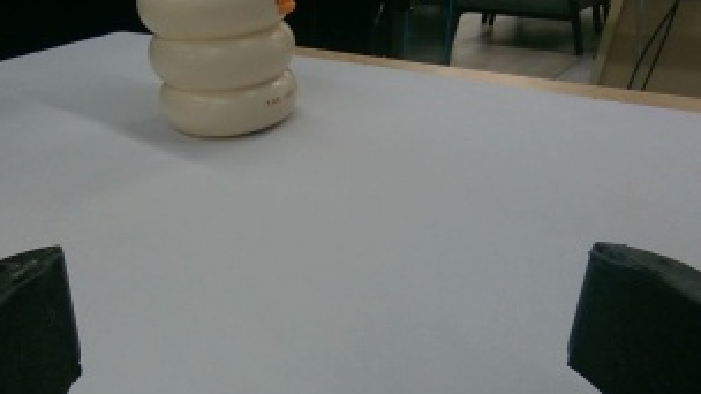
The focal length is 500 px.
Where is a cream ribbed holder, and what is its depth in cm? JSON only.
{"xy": [222, 65], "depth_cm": 32.3}
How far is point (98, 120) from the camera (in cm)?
40.6
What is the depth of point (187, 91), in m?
0.338
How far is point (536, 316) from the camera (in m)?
0.189
